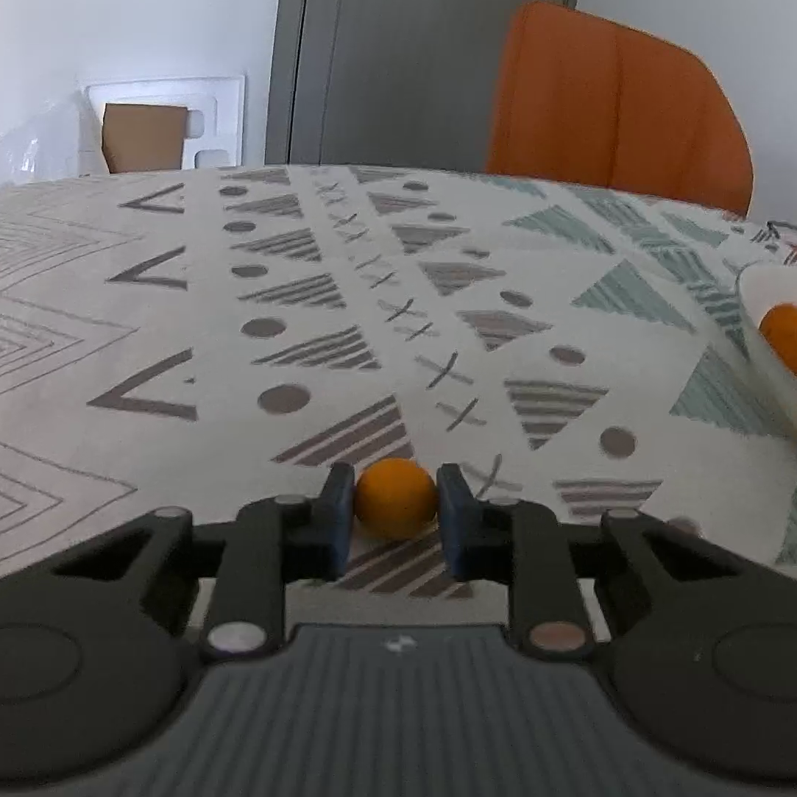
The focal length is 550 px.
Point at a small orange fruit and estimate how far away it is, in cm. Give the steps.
Location: (394, 491)
Opposite edges: (395, 458), (395, 539)
Span in the image = 539 − 458 = 81 px
Actual span ≈ 2.2 cm
Depth = focal length × actual span / span in the image = 550 × 2.2 / 81 = 14.9 cm
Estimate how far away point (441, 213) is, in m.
0.35
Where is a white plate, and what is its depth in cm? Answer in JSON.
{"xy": [765, 285], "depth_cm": 29.8}
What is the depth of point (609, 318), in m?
0.28
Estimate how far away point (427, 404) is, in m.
0.21
